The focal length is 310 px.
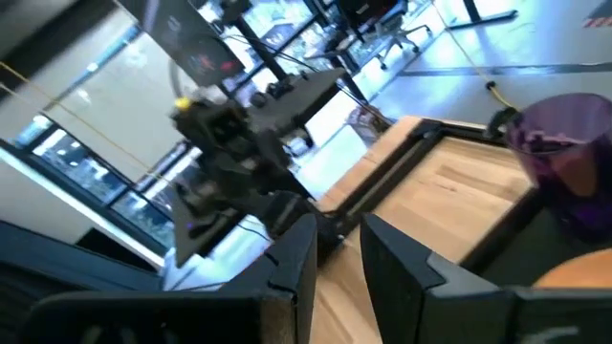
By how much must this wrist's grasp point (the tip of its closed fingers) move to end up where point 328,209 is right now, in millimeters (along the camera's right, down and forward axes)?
(27, 67, 608)

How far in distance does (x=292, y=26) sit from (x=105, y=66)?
6.106ft

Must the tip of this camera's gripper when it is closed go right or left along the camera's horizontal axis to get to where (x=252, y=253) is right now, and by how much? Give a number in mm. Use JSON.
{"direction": "left", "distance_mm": 166}

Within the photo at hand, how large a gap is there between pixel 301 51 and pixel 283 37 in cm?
24.1

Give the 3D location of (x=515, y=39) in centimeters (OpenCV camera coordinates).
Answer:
(159.2, -104.2, 239.8)

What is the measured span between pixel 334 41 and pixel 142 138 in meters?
1.983

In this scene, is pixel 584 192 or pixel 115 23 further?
pixel 115 23

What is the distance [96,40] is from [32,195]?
1.564 metres

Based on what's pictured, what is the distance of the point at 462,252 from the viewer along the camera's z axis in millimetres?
454

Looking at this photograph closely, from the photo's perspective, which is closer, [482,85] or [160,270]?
[482,85]

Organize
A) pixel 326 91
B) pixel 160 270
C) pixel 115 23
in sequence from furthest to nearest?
1. pixel 160 270
2. pixel 115 23
3. pixel 326 91

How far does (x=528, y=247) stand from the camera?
400 millimetres

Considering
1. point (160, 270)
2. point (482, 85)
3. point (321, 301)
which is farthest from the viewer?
point (160, 270)

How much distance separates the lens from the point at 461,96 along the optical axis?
7.646 feet

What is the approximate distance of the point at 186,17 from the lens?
91.1 centimetres

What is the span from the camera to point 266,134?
0.402 metres

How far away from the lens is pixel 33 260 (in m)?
2.393

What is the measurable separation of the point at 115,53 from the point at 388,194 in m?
3.009

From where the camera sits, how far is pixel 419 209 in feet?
1.856

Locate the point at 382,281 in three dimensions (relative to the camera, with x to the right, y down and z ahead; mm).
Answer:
(19, 29, 83)

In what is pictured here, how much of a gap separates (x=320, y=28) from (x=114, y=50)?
204.2 cm

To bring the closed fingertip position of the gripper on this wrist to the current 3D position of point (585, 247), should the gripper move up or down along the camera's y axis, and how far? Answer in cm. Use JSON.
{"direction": "down", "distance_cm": 6.9}

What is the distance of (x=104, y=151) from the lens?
2901 mm

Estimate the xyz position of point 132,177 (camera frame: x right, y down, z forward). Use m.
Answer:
(-1.770, 0.044, 3.030)

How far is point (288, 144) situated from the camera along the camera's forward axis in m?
0.416

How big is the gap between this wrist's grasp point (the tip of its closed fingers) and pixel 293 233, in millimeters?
28
